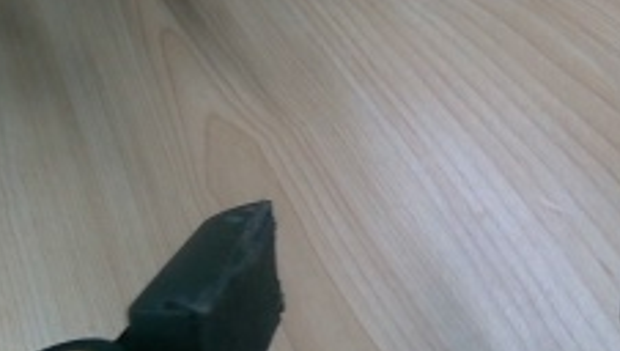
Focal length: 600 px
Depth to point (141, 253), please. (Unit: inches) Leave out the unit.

8.2

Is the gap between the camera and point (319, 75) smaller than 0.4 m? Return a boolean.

true

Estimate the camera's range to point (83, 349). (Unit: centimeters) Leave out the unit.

7.4

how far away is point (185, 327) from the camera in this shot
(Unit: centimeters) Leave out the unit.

7.0

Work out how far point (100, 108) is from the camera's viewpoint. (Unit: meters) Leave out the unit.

0.254

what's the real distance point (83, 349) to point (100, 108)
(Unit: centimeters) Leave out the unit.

19.4

